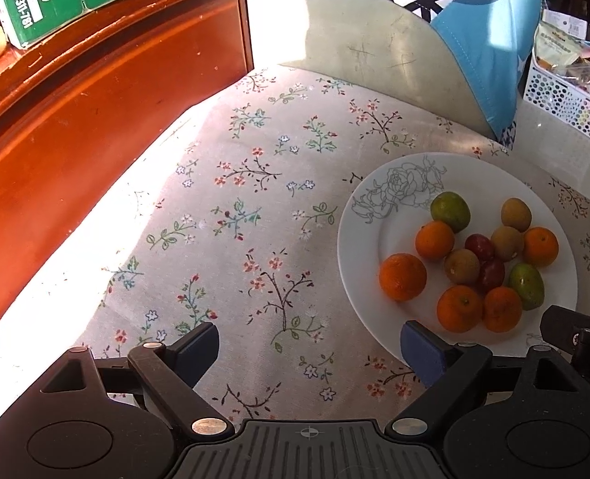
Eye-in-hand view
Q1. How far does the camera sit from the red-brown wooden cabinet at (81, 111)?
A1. 244 millimetres

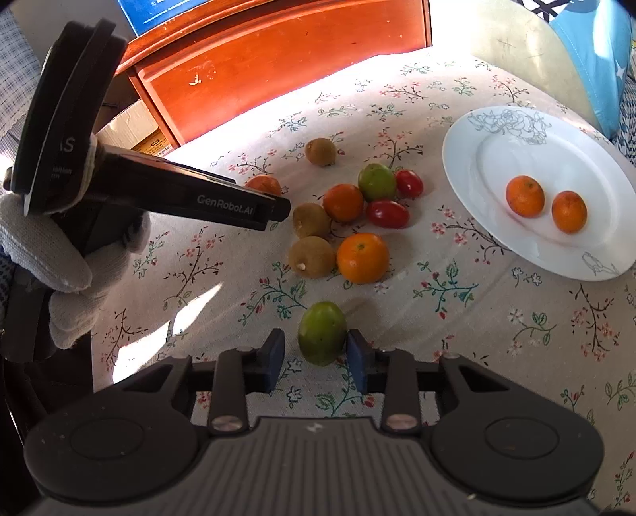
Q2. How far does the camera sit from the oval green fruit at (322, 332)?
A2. 151 millimetres

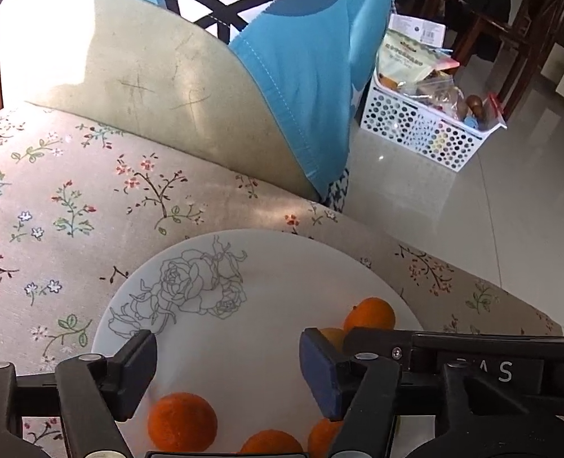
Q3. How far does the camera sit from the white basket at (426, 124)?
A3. 1119 millimetres

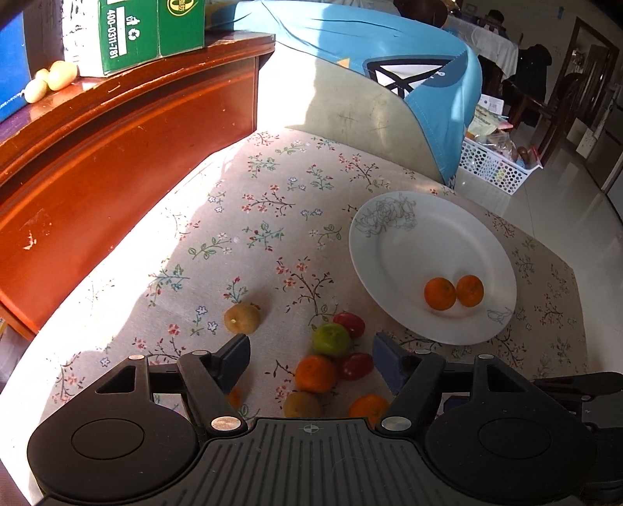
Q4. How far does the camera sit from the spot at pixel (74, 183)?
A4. 190 millimetres

